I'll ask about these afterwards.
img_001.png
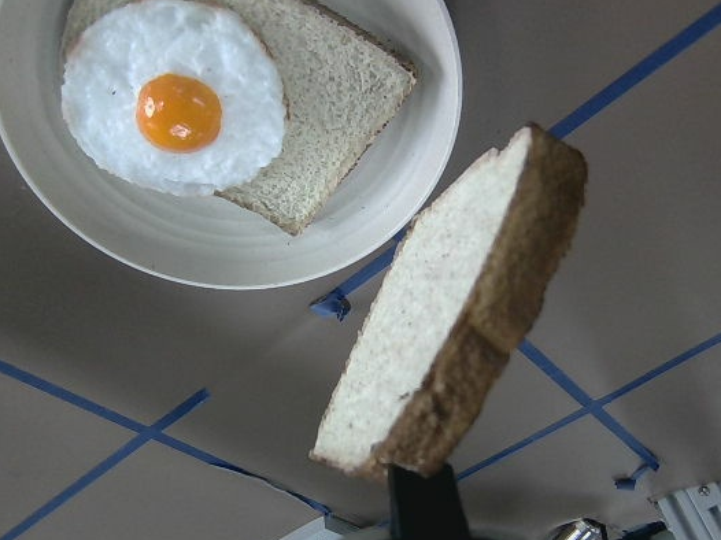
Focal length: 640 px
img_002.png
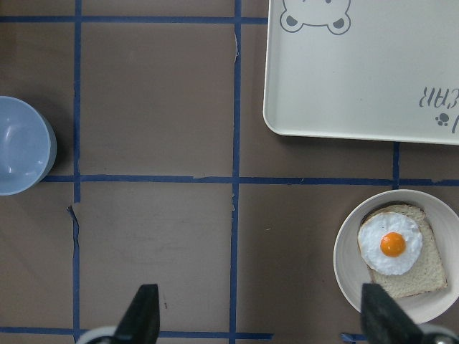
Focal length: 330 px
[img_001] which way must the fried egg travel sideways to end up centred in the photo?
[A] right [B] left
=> [A]
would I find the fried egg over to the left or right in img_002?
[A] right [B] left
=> [A]
